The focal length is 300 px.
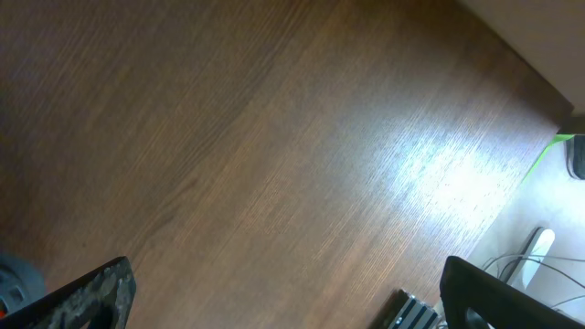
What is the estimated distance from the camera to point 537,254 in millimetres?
1370

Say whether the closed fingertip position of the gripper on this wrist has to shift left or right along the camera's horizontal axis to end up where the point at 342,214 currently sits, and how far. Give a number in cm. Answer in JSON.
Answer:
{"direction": "right", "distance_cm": 7.0}

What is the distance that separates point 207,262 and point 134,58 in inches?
10.26

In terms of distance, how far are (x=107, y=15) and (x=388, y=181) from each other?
15.47 inches

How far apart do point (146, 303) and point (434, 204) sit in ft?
1.322

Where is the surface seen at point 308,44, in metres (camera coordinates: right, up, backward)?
(0.023, 0.146, -0.362)

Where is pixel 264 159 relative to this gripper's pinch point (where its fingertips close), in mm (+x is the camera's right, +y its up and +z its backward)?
(-31, 40, -277)

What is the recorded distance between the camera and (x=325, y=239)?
0.395m

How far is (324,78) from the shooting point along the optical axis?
14.56 inches

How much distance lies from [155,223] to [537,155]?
530 millimetres

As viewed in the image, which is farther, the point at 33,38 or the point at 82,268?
the point at 82,268

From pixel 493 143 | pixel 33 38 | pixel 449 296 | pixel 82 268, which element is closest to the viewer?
pixel 449 296

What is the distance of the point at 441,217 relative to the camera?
414 mm

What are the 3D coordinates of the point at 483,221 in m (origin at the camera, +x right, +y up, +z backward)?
(0.280, -0.083, -0.424)

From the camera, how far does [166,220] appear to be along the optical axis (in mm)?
364

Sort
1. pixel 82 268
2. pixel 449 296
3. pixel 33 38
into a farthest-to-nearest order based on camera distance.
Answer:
1. pixel 82 268
2. pixel 33 38
3. pixel 449 296

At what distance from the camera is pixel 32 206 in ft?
1.122

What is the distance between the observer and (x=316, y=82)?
369 mm

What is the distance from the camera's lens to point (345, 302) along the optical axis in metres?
0.410

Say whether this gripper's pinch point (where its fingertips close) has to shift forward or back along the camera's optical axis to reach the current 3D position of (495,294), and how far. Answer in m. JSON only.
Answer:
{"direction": "back", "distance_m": 0.025}

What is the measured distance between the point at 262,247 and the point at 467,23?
39.7 cm

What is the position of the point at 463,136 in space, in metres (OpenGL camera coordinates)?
(0.238, 0.037, -0.404)

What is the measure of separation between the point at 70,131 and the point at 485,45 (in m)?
0.531

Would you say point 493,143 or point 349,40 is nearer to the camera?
point 349,40

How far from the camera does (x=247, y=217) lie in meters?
0.377

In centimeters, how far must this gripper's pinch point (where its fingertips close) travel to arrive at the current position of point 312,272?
32.4

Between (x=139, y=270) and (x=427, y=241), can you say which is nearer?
(x=139, y=270)
